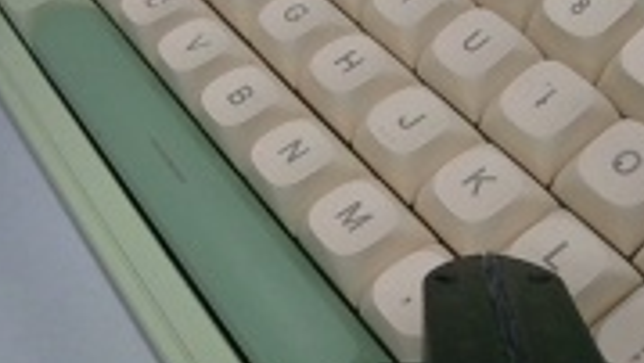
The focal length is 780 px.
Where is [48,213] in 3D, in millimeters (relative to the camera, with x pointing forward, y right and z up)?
(190, -63, -8)

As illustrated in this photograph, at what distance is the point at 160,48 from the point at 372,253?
0.232 feet

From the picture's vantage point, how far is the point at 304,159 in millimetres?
140

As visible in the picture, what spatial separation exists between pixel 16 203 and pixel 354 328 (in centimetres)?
10.8

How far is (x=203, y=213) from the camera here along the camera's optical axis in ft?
0.461

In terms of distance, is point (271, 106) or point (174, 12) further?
point (174, 12)

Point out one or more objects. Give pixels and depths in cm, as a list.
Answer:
- keyboard (591,109): 12.7 cm

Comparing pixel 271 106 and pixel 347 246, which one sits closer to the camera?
pixel 347 246

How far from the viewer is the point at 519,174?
0.413 ft

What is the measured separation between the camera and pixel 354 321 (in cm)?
12.3

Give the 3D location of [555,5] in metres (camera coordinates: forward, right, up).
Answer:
(0.139, 0.042, 0.031)

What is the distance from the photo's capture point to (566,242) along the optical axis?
0.378 feet

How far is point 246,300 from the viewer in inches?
5.05

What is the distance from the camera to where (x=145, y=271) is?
0.143 meters

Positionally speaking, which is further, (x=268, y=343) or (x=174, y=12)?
(x=174, y=12)

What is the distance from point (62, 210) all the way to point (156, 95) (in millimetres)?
44

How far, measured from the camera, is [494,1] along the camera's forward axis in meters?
0.150

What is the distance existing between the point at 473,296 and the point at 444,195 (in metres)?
0.042
